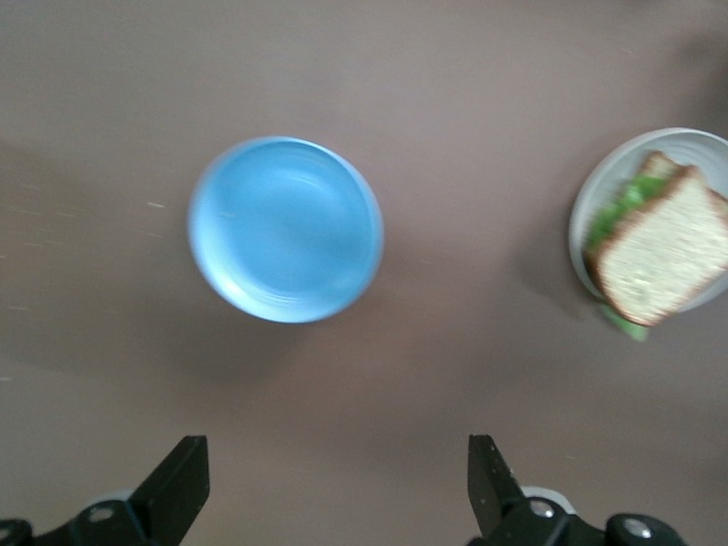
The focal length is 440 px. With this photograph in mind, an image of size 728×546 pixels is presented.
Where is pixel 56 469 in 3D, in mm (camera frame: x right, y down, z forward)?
(-412, 253, 577)

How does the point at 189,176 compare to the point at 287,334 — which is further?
the point at 287,334

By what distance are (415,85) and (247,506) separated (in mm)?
568

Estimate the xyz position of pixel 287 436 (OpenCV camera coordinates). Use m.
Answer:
(-0.103, 0.203, 0.564)

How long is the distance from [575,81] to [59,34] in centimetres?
52.3

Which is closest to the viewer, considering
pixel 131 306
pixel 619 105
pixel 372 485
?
pixel 619 105

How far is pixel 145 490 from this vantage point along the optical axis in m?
0.115

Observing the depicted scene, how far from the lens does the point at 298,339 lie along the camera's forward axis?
52.7cm

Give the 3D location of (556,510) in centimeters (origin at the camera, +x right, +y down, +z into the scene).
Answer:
(4.4, 5.4, 10.2)

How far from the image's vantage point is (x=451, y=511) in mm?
595

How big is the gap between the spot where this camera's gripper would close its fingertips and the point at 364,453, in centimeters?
43.8

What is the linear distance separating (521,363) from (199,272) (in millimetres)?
397

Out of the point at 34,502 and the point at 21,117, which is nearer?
the point at 21,117

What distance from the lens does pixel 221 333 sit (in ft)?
1.724

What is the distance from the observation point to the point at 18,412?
554 mm

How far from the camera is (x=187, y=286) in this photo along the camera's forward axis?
50.9 centimetres

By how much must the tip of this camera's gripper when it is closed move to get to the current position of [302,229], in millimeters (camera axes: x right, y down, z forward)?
(-62, -115, 319)

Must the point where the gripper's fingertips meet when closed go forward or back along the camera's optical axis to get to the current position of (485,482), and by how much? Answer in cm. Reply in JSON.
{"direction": "back", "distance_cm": 3.9}

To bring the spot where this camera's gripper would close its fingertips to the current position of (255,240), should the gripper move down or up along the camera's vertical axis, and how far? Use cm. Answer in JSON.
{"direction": "up", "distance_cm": 10.3}

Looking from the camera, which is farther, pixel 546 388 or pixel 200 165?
pixel 546 388

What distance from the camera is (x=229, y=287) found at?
48.9cm

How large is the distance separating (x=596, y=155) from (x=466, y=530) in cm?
51.1

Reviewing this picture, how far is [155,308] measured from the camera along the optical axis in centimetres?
51.7

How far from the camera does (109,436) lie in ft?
1.847

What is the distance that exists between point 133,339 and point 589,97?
0.581 metres

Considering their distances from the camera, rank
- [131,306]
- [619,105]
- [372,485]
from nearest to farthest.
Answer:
[619,105] → [131,306] → [372,485]

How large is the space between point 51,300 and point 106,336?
7.3 cm
